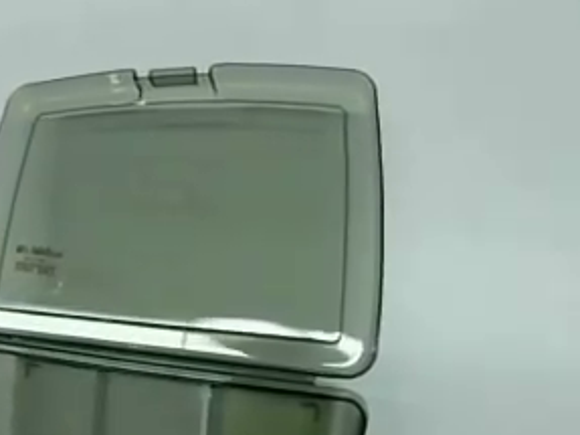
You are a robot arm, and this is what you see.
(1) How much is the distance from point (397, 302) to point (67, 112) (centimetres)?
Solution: 16.5
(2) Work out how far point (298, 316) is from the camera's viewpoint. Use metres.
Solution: 0.144
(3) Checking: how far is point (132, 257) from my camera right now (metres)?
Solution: 0.152
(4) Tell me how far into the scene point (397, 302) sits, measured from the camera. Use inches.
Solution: 6.9
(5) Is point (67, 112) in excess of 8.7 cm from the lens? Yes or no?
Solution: Yes.
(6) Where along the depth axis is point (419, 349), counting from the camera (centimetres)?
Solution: 16.9
